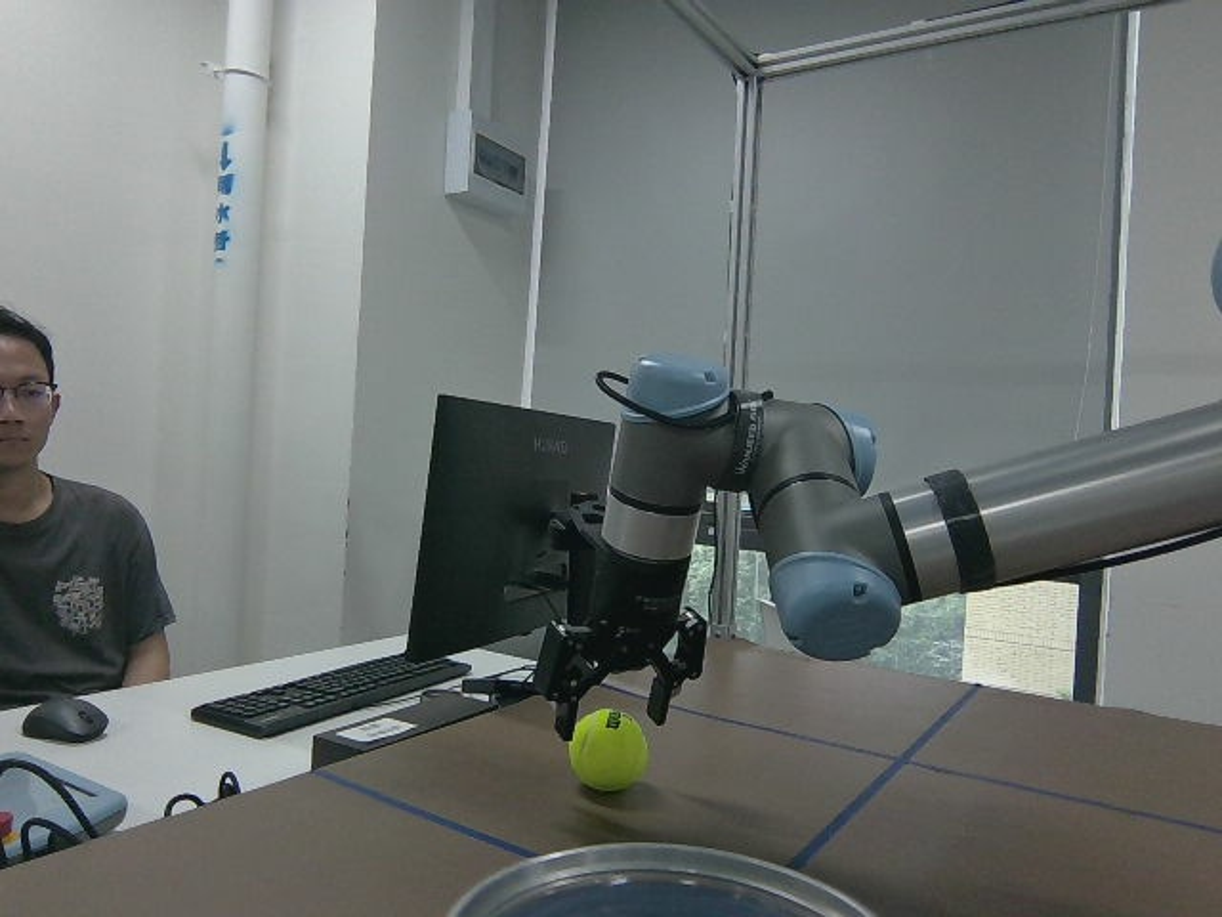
The seated person or the tennis ball, farther from camera? -> Probably the seated person.
For a two-finger grasp, how wide is the tennis ball? -> About 69 mm, judging by the image.
